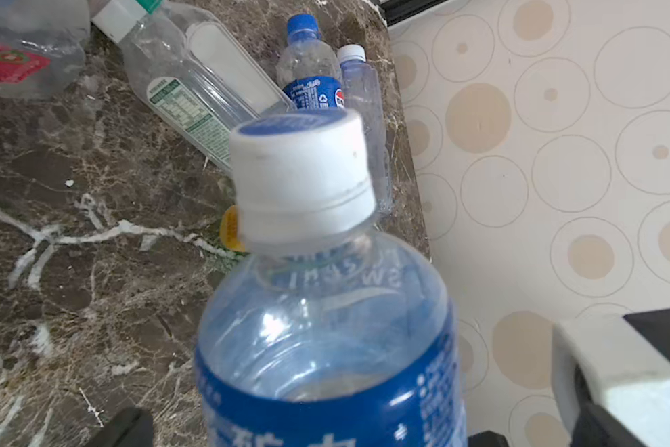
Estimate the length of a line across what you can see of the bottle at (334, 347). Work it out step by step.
Physical size ≈ 5.6 cm
Endpoints: (194, 362), (455, 336)
Apparent size = sqrt((455 - 194)^2 + (362 - 336)^2) = 262 px
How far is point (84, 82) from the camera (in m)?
0.27
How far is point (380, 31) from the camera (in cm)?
69.1
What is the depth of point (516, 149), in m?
0.69
